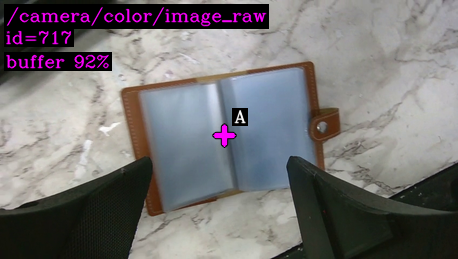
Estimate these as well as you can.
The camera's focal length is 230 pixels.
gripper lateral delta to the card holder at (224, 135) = Right: 2 mm.
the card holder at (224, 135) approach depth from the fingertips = 41 mm.
